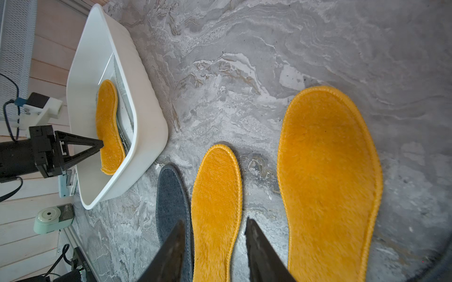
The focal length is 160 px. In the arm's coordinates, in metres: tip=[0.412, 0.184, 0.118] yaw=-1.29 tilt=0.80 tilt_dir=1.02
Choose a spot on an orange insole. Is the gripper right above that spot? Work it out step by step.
Orange insole: pixel (330, 178)
Spot straight below the gripper: (270, 194)
Offset right in the picture ~ 0.057 m
Offset up in the picture ~ 0.022 m
Picture right, in the arm's axes = (cos(yaw), sin(yaw)) = (cos(-1.29), sin(-1.29)) = (0.277, -0.961)
Picture up, in the arm's axes = (-sin(yaw), cos(yaw)) = (0.961, 0.277)
Move = offset right * picture right + offset up * picture up = 0.057 * (0.277, -0.961) + 0.022 * (0.961, 0.277) = (0.037, -0.049) m
Target = tip + move = (0.412, 0.184) + (0.037, -0.049) = (0.449, 0.135) m
Length of the move = sqrt(0.037**2 + (-0.049)**2) = 0.061 m
Lined up (within 0.02 m)? 0.061 >= 0.02, so no
